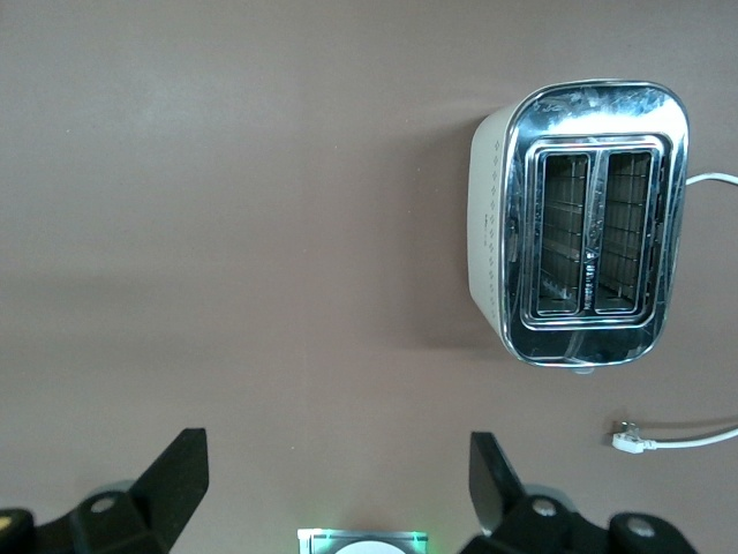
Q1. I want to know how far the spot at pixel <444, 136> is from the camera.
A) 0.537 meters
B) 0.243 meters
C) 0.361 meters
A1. A

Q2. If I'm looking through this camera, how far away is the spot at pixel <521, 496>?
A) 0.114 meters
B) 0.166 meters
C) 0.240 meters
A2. A

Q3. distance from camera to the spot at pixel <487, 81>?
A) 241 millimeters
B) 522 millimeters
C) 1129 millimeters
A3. B

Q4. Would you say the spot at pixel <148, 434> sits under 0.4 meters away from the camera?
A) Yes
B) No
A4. B

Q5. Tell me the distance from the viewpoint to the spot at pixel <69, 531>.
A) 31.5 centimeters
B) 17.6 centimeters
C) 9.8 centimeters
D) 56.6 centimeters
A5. C

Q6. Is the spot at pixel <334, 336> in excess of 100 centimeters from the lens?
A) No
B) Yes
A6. A

